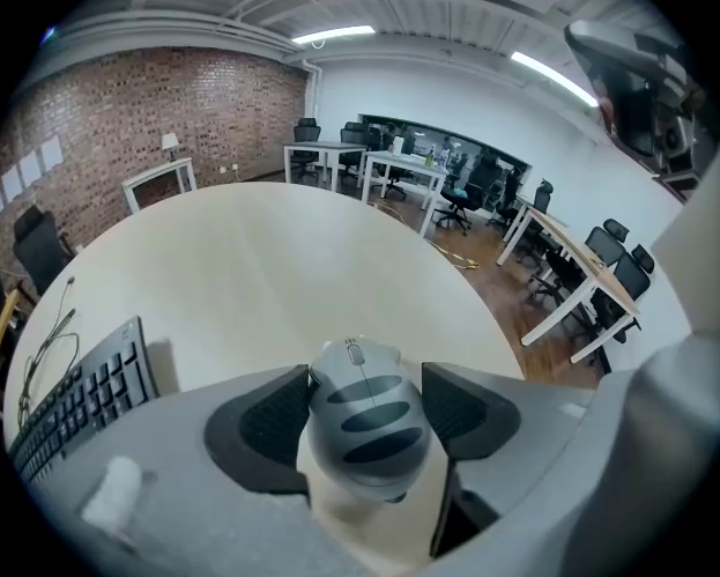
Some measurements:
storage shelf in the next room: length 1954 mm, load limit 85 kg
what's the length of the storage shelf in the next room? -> The storage shelf is 1954 mm long.
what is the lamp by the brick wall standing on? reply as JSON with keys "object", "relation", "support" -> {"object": "lamp", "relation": "on", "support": "small white table"}
depth from camera for the surface at (303, 386)
[centimetres] -> 7.3
Can you tell me which is farther away, the surface at (431, 168) or the surface at (350, 362)? -> surface at (431, 168)
How far off is the mouse seen at (362, 423) from whoever took this picture (centimetres)? -> 6.7
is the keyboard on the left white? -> No, it's black.
Which is more close to camera, the surface at (258, 160) or the surface at (329, 409)? -> surface at (329, 409)
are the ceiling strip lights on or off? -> The ceiling strip lights are on.
